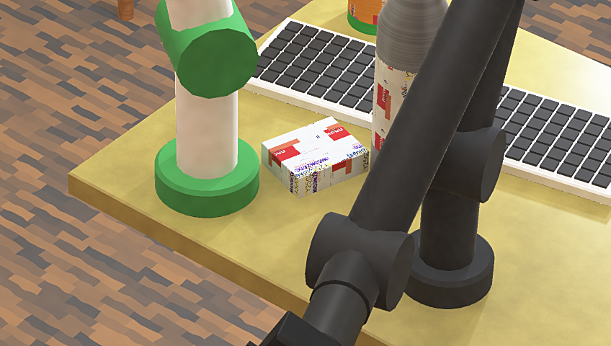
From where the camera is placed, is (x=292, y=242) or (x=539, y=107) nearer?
(x=292, y=242)

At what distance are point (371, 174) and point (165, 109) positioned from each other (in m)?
0.441

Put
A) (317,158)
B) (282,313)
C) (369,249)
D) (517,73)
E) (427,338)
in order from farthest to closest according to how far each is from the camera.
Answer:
(282,313) > (517,73) > (317,158) > (427,338) > (369,249)

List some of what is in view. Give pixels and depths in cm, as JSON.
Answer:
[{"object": "box", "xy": [315, 157], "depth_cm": 223.7}]

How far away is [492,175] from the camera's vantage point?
80.11 inches

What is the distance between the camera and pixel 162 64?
375.9 cm

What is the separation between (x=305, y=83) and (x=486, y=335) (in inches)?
16.19

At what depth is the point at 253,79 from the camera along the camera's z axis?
2362 millimetres

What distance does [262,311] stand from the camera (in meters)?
3.275

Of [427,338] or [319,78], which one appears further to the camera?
[319,78]

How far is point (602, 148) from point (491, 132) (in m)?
0.298

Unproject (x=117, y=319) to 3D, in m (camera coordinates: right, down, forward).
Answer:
(-0.277, 0.217, 3.253)

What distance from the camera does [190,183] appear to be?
2187 mm

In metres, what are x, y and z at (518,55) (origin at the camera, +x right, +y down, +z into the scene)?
(0.235, -0.130, 2.433)

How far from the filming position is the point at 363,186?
1.960m

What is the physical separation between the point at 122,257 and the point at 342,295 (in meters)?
1.530

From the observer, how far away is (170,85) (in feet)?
12.181

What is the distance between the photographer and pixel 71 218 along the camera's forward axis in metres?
3.433
